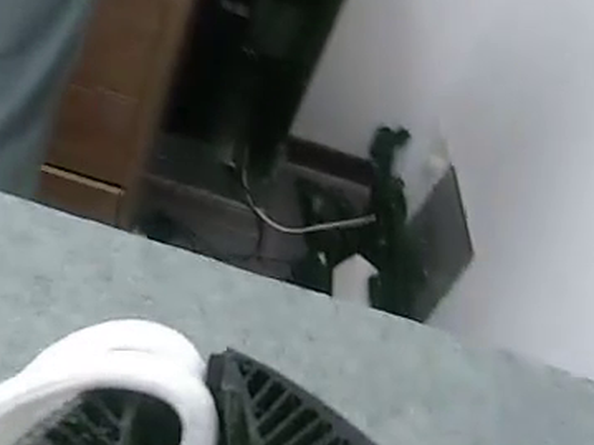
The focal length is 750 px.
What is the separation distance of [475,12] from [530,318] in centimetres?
63.1

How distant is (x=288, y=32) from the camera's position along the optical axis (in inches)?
56.56

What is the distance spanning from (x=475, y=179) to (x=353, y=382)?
0.76 meters

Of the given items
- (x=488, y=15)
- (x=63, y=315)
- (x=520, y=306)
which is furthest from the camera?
(x=488, y=15)

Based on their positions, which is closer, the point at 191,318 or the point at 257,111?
the point at 191,318

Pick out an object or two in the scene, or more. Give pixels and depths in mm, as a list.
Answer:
- wooden cabinet (113, 66): 1224 mm

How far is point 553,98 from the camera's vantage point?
106.7 cm

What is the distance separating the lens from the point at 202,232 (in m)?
1.44

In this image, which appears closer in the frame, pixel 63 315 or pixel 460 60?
pixel 63 315

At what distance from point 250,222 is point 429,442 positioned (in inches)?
41.42

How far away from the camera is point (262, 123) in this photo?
5.181 feet

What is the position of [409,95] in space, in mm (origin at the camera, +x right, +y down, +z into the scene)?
(225, -256, 1539)

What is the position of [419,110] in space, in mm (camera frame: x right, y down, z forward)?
(236, -218, 1483)

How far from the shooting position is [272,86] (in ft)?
4.98

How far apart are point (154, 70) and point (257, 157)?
447 millimetres

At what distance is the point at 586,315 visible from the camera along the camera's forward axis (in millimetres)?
871

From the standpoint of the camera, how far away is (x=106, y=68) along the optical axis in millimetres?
1224

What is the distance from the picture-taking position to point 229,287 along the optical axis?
51.7 cm
